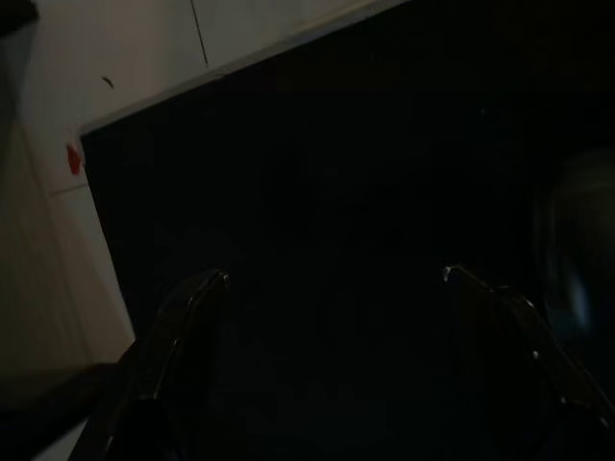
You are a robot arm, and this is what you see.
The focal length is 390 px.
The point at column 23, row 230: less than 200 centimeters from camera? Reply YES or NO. YES
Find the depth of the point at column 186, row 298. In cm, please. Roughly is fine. 9
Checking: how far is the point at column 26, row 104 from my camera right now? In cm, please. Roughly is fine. 87
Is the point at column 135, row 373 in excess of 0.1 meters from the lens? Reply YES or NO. NO
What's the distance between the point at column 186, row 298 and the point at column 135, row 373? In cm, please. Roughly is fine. 2
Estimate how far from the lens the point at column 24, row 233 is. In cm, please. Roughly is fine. 95
